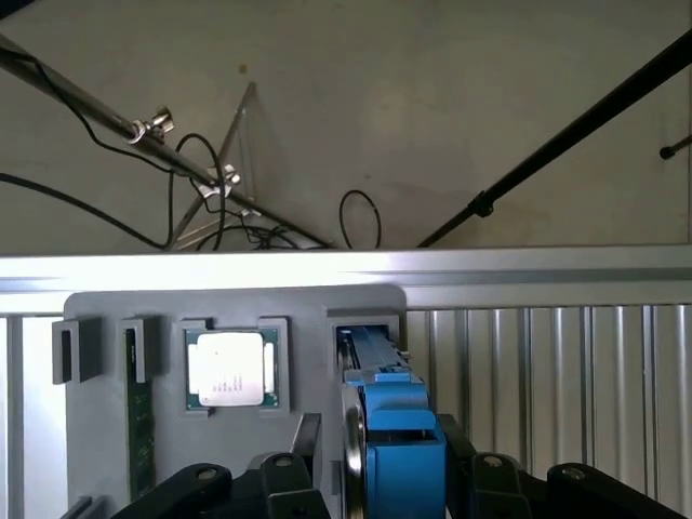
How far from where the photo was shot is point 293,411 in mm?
258

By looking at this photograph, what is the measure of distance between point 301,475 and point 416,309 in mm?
181

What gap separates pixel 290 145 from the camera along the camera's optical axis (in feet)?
3.609

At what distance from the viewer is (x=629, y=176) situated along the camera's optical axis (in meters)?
1.114

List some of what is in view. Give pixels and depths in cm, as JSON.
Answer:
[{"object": "green memory module", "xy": [140, 427], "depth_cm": 24.3}, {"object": "disk", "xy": [354, 460], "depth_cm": 11.2}, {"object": "grey holder", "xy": [356, 303], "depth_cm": 26.1}, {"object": "square silver processor chip", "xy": [231, 368], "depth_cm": 24.4}, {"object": "slatted aluminium table", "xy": [561, 368], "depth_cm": 26.9}]

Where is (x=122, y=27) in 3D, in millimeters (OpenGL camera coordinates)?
(-587, 625, -1110)

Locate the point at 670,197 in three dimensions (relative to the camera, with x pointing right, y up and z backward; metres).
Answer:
(0.860, 0.177, -1.110)

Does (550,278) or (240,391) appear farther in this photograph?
(550,278)

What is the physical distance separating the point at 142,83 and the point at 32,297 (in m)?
1.029

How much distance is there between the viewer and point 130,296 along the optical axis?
25.8cm

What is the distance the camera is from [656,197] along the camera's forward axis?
1111 millimetres

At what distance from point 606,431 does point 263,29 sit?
1.175 metres

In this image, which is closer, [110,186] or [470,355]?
[470,355]

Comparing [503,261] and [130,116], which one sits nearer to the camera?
[503,261]

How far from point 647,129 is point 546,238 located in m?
0.406

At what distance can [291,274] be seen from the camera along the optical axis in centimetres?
26.3

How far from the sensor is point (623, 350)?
270 millimetres

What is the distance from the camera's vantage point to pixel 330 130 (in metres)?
1.105
